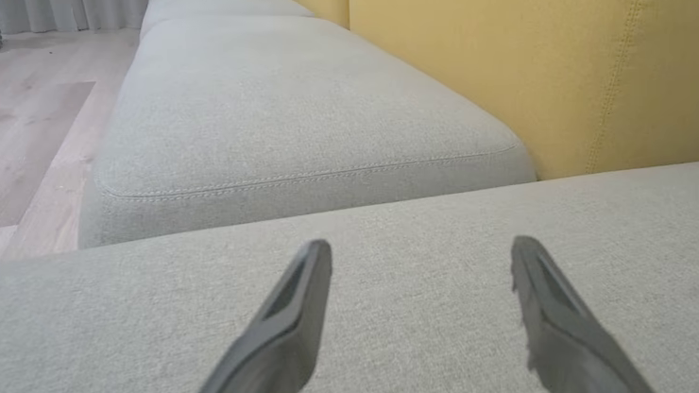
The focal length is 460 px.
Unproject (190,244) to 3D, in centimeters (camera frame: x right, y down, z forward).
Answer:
(-11.1, 3.4, 34.5)

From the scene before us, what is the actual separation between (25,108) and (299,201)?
5.625 feet

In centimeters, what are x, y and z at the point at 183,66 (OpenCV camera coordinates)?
(-27.3, -21.7, 82.5)

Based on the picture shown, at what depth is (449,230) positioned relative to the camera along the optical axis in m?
0.336

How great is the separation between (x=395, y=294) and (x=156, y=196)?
12.69 inches

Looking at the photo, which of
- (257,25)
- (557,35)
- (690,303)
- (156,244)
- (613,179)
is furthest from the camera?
(257,25)

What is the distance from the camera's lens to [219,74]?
2.512 feet

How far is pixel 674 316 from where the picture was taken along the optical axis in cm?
23.3

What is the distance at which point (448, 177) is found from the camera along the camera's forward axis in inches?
22.27

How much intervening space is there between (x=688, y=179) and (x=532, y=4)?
0.351 metres

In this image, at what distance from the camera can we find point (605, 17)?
529 millimetres

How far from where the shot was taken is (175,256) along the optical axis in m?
0.329

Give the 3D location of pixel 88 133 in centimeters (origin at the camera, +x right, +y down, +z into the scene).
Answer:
(-80.9, -19.6, 156.9)

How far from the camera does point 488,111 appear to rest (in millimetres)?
776

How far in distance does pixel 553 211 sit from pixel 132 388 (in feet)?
0.997

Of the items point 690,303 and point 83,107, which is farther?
point 83,107

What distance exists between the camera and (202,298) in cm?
28.0

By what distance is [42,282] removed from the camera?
1.020ft

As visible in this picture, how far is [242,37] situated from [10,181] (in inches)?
28.81

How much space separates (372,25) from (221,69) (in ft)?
2.034

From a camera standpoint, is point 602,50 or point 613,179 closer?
point 613,179

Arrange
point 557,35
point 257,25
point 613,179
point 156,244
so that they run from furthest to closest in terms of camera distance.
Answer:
point 257,25 > point 557,35 > point 613,179 > point 156,244
